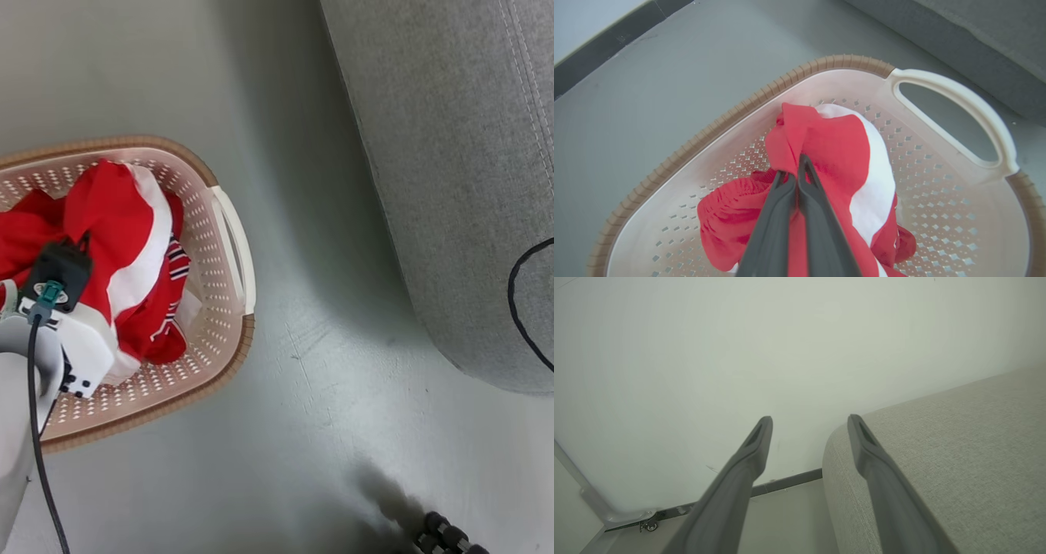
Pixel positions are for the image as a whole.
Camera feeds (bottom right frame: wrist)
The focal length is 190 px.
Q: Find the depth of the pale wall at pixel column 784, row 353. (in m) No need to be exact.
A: 0.58 meters
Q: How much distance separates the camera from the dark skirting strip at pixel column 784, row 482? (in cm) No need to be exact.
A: 79 centimeters
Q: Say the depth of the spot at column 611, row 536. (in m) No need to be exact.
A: 0.76 meters
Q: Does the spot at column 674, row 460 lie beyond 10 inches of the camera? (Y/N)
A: Y
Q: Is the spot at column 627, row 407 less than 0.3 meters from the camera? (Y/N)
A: N
